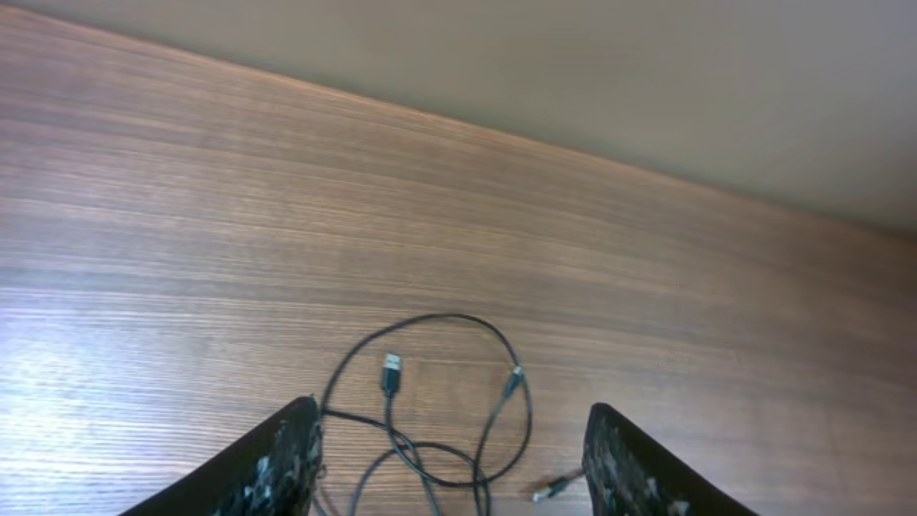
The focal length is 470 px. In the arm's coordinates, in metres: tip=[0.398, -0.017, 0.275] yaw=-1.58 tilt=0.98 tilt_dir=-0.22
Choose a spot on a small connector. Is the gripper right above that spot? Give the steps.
Small connector: at (393, 360)
Going straight down, the gripper lands at: (338, 482)
Offset right in the image: about 0.033 m
Offset up in the image: about 0.093 m
Image right, in the arm's axes = (cos(yaw), sin(yaw)) = (cos(-1.58), sin(-1.58)) = (-0.009, -1.000)
Image up, in the arm's axes = (-sin(yaw), cos(yaw)) = (1.000, -0.009)
Move = offset right * image right + offset up * image up = 0.033 * (-0.009, -1.000) + 0.093 * (1.000, -0.009) = (0.093, -0.034) m
Target = tip + move = (0.398, -0.017) + (0.093, -0.034) = (0.491, -0.051) m
Distance to move = sqrt(0.093^2 + (-0.034)^2) = 0.099 m
Lined up (within 0.02 m)? 0.099 >= 0.02, so no
